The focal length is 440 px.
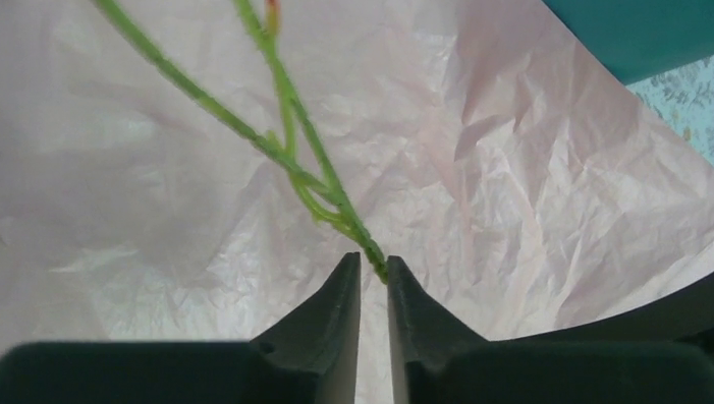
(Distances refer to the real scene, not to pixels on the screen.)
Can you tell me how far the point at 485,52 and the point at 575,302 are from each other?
0.707 feet

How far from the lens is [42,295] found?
0.675 feet

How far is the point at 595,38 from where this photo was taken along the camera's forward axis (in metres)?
0.281

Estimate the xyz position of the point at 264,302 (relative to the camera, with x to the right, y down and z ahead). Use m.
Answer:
(-0.055, 0.060, 0.265)

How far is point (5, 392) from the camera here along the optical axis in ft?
0.106

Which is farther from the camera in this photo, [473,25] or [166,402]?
[473,25]

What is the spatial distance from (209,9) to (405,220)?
18.4 centimetres

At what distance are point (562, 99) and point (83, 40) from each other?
0.302 meters

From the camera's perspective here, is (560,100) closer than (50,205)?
No

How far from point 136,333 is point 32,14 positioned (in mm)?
165

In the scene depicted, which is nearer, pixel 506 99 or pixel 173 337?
pixel 173 337

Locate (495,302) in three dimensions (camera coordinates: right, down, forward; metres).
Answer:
(0.111, 0.080, 0.341)

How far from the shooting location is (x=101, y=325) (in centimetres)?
21.7

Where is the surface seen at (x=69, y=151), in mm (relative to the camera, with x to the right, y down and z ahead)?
(-142, -25, 224)

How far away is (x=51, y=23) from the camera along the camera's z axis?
225 millimetres

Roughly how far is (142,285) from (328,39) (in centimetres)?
18.9

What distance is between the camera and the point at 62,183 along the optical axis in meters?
0.220

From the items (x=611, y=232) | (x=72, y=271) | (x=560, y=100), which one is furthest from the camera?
(x=611, y=232)

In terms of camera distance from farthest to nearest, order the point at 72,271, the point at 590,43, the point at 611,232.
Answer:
the point at 611,232, the point at 590,43, the point at 72,271

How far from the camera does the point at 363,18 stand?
30.9cm

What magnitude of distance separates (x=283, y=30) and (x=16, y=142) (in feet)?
0.508

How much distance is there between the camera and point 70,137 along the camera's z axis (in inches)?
8.87

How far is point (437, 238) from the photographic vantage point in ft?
1.073
